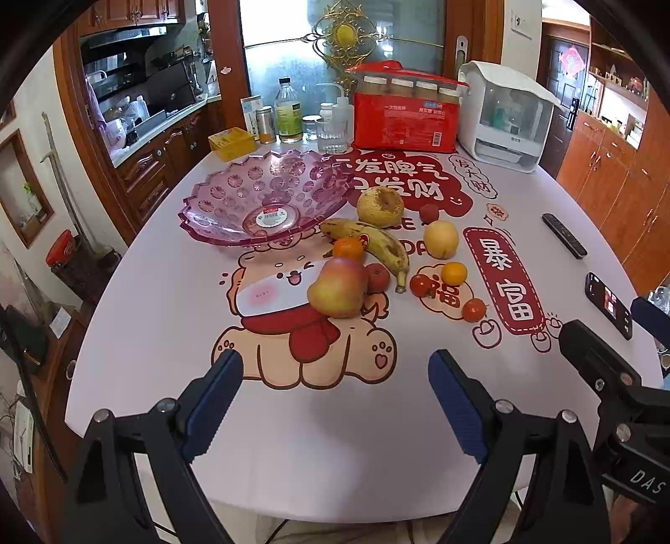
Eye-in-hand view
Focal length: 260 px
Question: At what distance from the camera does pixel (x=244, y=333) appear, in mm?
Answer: approx. 284 mm

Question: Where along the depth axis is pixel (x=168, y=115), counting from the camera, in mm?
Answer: approx. 1293 mm

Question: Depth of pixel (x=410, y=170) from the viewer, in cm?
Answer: approx. 51.9 cm

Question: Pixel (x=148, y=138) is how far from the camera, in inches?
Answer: approx. 41.0 in

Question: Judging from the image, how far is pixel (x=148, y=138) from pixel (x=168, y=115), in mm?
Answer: approx. 468 mm

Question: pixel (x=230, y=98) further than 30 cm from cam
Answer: yes

